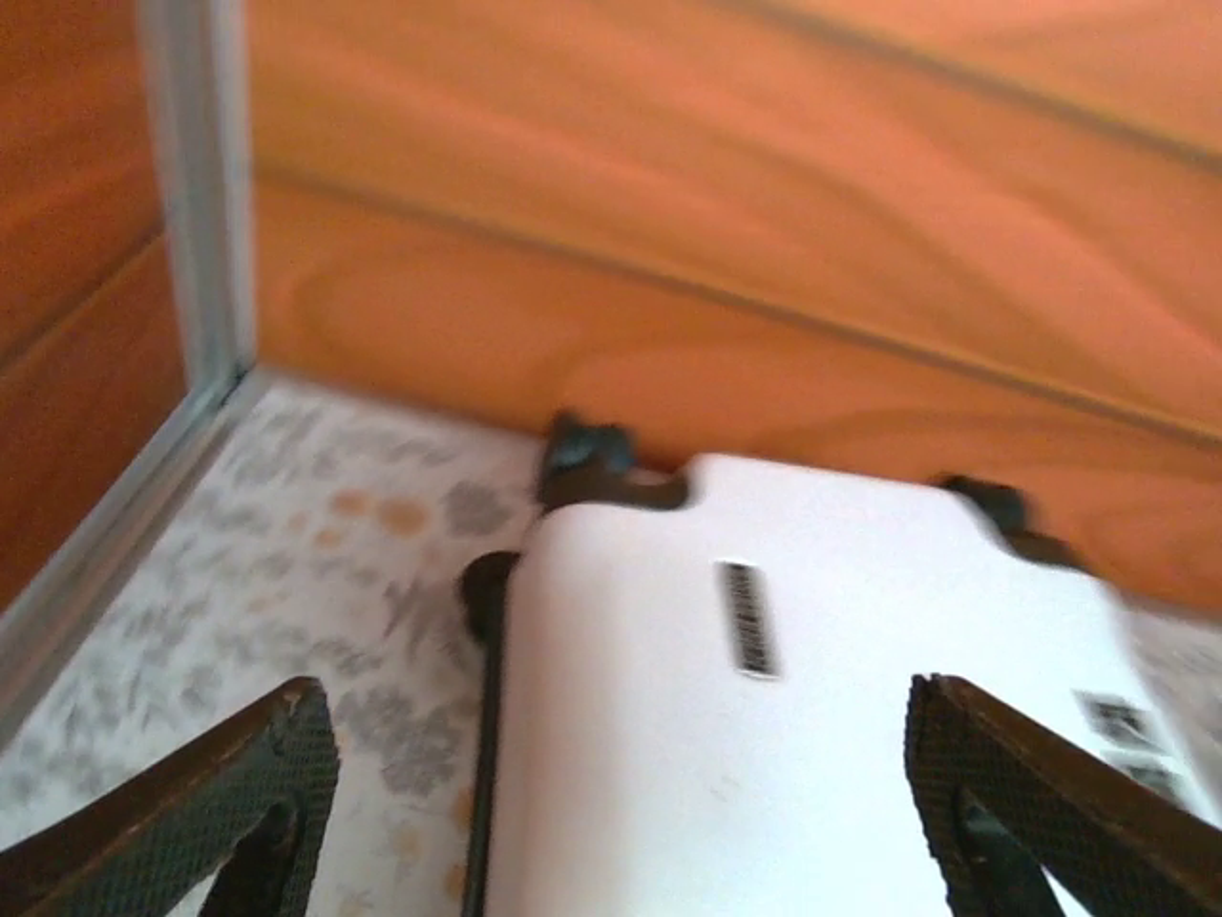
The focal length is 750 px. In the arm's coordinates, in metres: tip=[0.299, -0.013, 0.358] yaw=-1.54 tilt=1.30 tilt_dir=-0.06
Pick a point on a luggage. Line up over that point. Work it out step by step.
Luggage: at (802, 765)
Spot straight below the gripper: below the image
Offset right in the image ≈ 0.112 m
Offset up in the image ≈ 0.075 m
Image right, in the arm's axes = (cos(yaw), sin(yaw)) = (cos(-1.54), sin(-1.54)) = (0.031, -1.000)
Image up, in the arm's axes = (-sin(yaw), cos(yaw)) = (1.000, 0.031)
Move = offset right · image right + offset up · image up = 0.112 · (0.031, -1.000) + 0.075 · (1.000, 0.031) = (0.078, -0.110) m
Target = tip + move = (0.299, -0.013) + (0.078, -0.110) = (0.377, -0.123) m
Distance to move = √(0.078² + (-0.110)²) = 0.135 m
Already lined up (within 0.02 m)? 0.135 ≥ 0.02, so no
